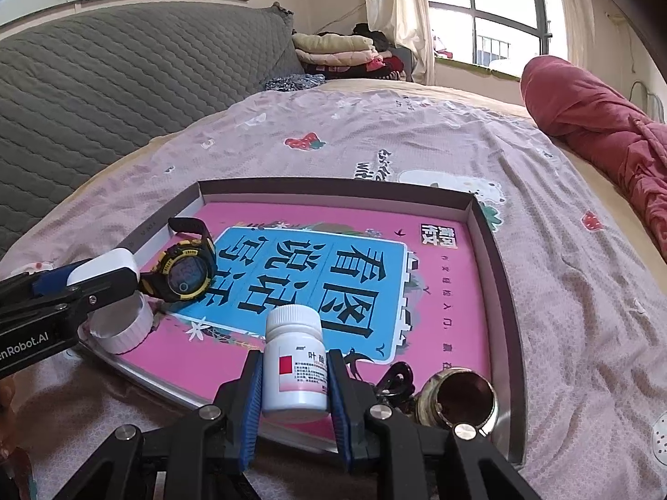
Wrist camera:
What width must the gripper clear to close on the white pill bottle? 1.0 inches.
